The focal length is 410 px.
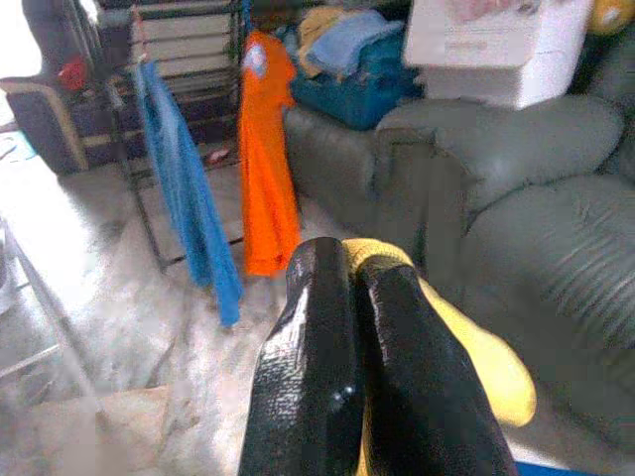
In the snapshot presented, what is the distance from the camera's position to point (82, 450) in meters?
0.833

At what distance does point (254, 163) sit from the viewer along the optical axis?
867 mm

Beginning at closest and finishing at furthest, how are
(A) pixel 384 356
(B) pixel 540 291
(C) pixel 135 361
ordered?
(A) pixel 384 356 < (B) pixel 540 291 < (C) pixel 135 361

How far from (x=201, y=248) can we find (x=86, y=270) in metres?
0.590

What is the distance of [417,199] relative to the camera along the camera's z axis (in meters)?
1.058

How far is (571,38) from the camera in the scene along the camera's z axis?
3.391 ft

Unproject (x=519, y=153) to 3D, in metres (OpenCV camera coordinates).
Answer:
(0.441, -0.183, 0.878)

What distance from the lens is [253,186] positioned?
894mm

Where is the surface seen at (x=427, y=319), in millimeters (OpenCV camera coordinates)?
(18, 14, 66)

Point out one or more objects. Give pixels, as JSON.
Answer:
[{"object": "yellow cloth", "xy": [475, 357]}, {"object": "dark drying rack", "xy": [179, 10]}]

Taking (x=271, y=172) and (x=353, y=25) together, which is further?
(x=353, y=25)

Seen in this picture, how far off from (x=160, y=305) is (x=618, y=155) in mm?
1292

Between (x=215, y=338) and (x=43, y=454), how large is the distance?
1.374 ft

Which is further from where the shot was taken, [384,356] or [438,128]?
[438,128]

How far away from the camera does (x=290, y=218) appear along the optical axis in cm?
97.6

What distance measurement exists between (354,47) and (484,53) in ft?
1.100

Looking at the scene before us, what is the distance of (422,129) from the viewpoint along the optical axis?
97.4 cm

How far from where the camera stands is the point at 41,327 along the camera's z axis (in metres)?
1.069
